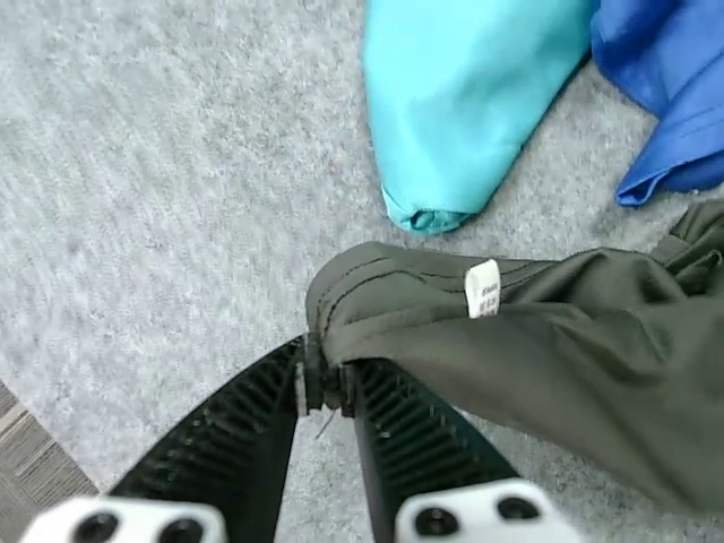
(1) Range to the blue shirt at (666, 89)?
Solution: The depth is 20.6 cm.
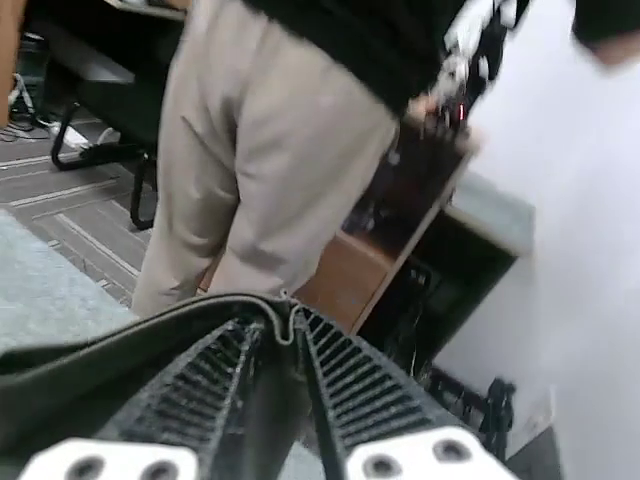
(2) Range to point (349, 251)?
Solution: The depth is 113.5 cm.
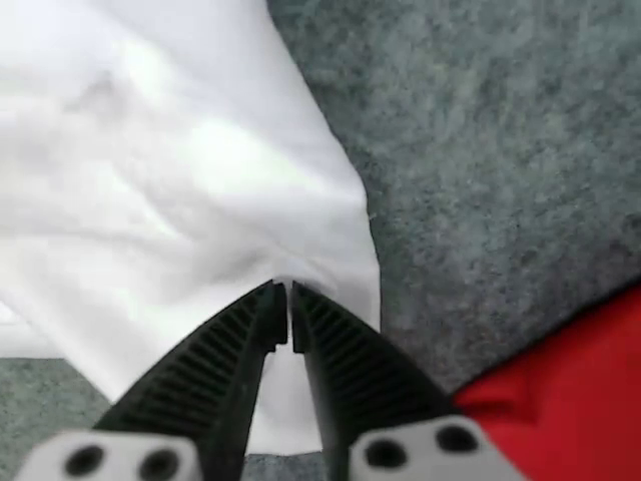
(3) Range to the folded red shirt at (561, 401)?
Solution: The depth is 13.0 cm.
